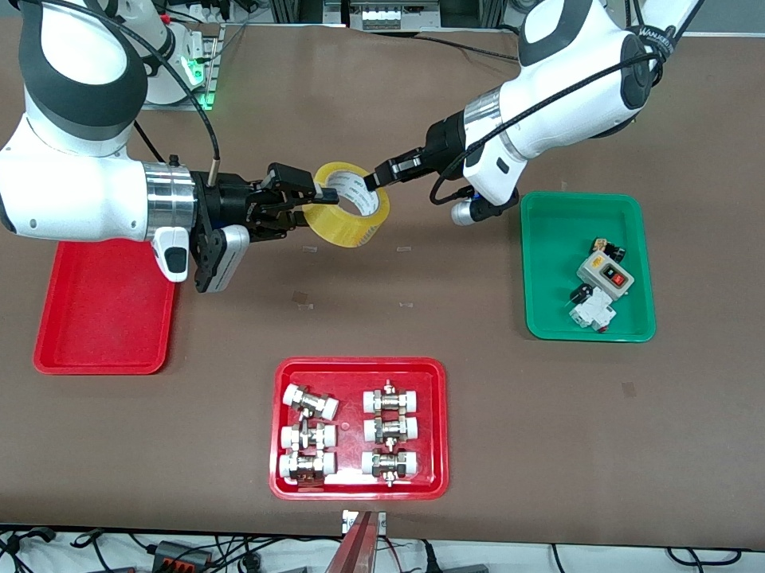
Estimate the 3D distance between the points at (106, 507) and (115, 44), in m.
0.85
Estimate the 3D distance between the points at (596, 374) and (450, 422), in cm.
31.8
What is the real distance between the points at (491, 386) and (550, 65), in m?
0.68
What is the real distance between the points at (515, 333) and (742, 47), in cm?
99.0
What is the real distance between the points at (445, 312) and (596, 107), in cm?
65.4
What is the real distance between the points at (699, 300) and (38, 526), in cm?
138.8
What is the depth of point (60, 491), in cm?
98.1
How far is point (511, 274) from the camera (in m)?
1.13
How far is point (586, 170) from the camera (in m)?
1.21
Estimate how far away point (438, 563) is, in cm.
94.5
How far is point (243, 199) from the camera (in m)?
0.59
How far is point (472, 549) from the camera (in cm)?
95.8
